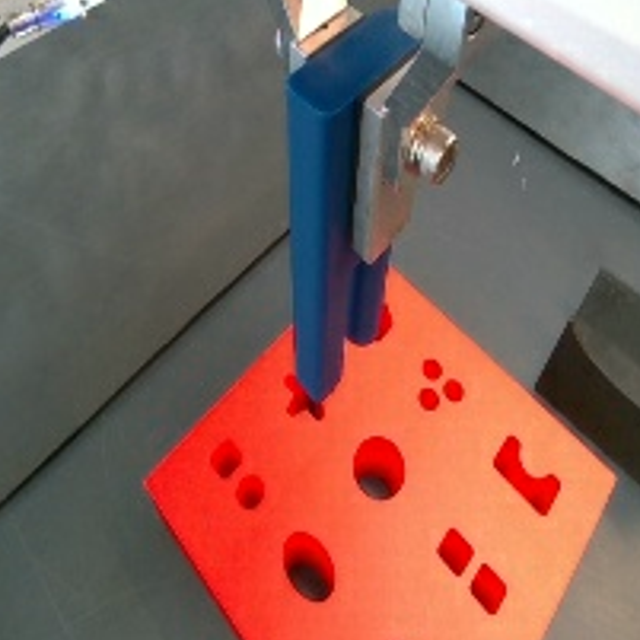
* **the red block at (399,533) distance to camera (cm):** 32.2
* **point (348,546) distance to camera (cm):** 31.8
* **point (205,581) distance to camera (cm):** 31.0
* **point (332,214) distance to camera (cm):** 13.5
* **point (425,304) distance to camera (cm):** 40.6
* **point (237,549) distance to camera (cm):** 31.6
